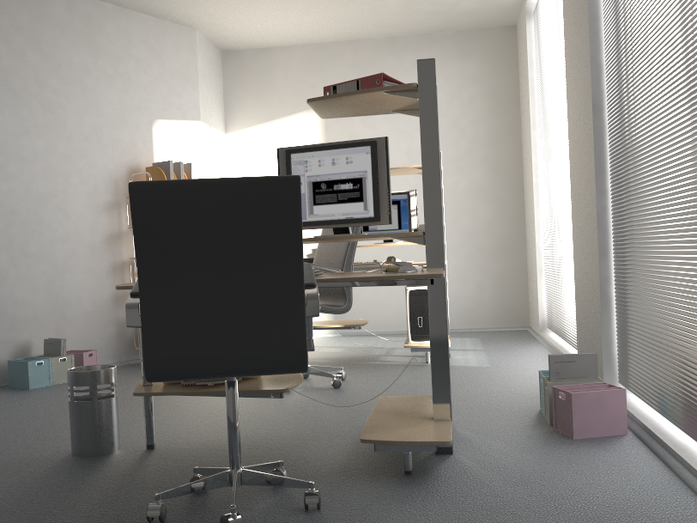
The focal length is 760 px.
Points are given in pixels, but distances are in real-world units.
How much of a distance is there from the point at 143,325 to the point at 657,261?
207 cm

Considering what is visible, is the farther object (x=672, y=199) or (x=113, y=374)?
(x=113, y=374)

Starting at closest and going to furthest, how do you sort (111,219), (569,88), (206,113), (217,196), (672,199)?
1. (217,196)
2. (672,199)
3. (569,88)
4. (111,219)
5. (206,113)

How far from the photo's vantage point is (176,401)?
176 inches

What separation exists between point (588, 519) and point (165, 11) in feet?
18.7

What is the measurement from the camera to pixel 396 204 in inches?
239

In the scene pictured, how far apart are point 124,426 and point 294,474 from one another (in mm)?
1367

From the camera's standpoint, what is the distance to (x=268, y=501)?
8.30 feet

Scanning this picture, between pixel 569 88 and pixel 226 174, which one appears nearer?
pixel 569 88

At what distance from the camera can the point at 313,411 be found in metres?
3.98

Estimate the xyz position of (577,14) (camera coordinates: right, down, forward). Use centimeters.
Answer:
(127, -137, 427)

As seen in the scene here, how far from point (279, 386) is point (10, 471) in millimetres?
1135

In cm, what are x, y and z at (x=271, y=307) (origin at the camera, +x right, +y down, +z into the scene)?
(-23, 14, 226)

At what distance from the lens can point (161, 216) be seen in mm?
2162

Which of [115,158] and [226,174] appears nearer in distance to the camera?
[115,158]

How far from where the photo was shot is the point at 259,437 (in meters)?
3.45

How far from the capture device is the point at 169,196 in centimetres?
215

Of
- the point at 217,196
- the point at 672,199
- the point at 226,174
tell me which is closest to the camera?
the point at 217,196

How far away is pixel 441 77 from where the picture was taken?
762cm

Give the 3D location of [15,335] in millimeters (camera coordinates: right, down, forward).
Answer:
(-2416, 536, 5488)

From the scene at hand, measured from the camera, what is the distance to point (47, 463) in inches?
124

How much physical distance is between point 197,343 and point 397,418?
1128mm

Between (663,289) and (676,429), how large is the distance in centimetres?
56
